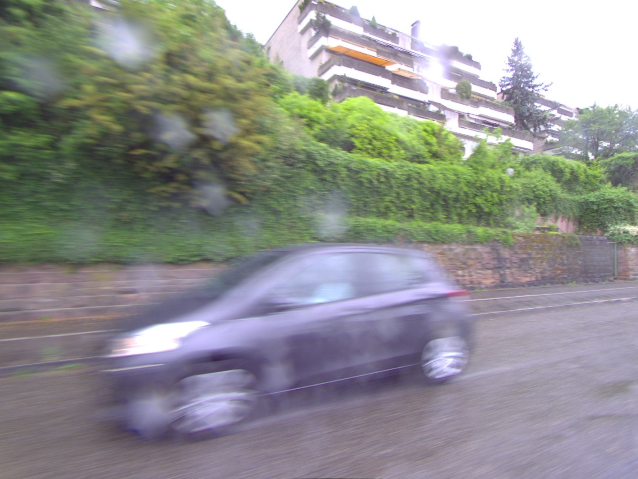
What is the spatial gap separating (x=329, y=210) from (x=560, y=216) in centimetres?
1451

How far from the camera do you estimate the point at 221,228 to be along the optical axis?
9.28 m

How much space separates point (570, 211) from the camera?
64.1ft

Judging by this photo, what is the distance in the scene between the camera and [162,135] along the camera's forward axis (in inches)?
317

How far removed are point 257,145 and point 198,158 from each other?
54.9 inches

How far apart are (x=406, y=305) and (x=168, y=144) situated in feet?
20.0

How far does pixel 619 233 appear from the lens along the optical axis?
57.2ft

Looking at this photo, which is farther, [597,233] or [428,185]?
[597,233]

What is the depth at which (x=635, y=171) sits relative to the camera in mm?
21044

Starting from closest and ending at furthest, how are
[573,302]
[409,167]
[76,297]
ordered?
[76,297] < [573,302] < [409,167]

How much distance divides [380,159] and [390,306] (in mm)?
8735

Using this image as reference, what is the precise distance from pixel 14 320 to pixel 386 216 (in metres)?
9.06

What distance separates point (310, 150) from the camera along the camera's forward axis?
10.5 meters

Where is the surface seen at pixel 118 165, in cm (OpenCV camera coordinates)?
(-423, -151, 851)

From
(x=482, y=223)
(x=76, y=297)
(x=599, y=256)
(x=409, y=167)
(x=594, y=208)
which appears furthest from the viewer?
(x=594, y=208)

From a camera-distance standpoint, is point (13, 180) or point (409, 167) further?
point (409, 167)

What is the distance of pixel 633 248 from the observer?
1820 centimetres

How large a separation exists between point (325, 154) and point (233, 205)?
3022 mm

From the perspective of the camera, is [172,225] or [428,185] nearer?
[172,225]

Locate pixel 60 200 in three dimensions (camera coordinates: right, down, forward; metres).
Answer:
(-5.08, -0.74, 7.97)

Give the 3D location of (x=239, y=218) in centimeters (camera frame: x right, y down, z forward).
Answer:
(-191, -49, 952)

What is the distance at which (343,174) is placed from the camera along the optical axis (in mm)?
11155

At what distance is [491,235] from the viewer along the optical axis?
1341 cm
